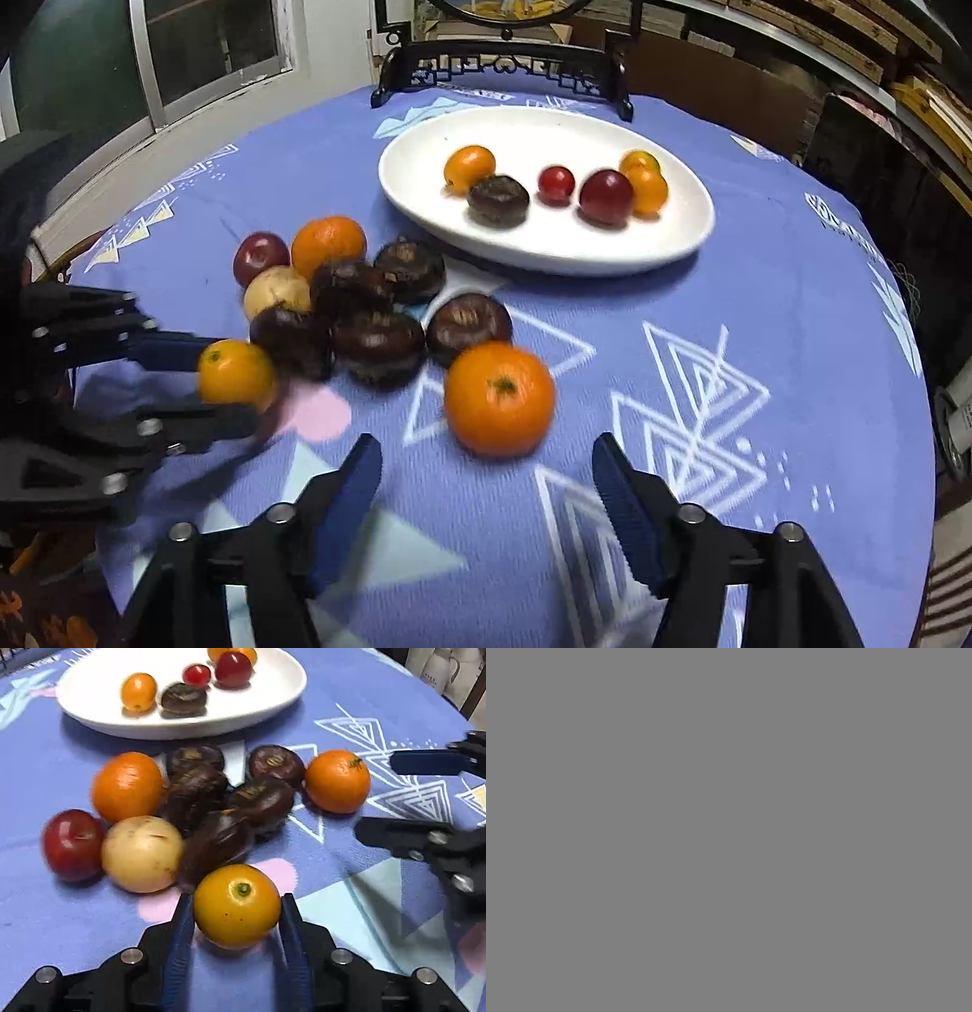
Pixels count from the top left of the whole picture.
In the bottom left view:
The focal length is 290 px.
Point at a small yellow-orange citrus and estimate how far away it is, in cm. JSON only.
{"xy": [235, 917], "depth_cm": 10.0}
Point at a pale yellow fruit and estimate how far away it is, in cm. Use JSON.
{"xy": [141, 853], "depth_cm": 12.9}
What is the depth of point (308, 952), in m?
0.080
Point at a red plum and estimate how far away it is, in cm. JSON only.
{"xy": [73, 844], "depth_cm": 12.7}
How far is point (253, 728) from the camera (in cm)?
24.0
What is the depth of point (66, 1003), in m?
0.059
